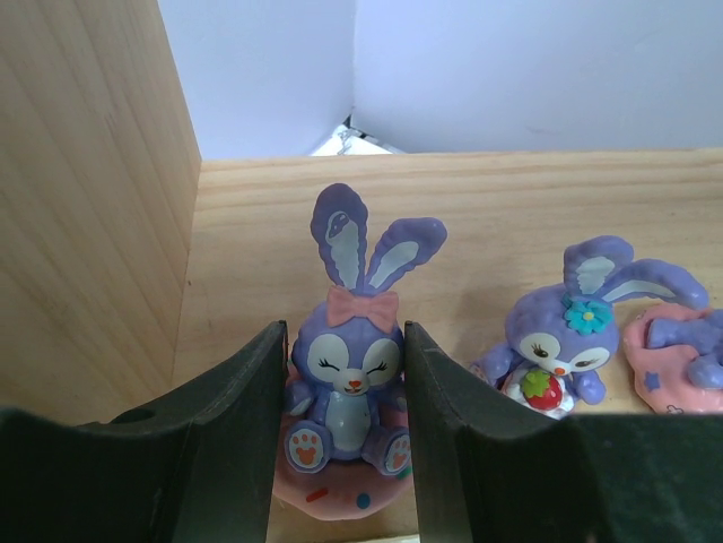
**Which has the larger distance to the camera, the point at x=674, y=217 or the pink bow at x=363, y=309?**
The point at x=674, y=217.

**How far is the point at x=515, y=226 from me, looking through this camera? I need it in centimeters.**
24.0 cm.

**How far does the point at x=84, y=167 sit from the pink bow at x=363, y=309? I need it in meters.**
0.085 m.

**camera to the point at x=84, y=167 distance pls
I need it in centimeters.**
11.7 cm.

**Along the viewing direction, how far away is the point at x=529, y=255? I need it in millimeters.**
229 mm.

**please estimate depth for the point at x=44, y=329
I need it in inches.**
3.8 in.

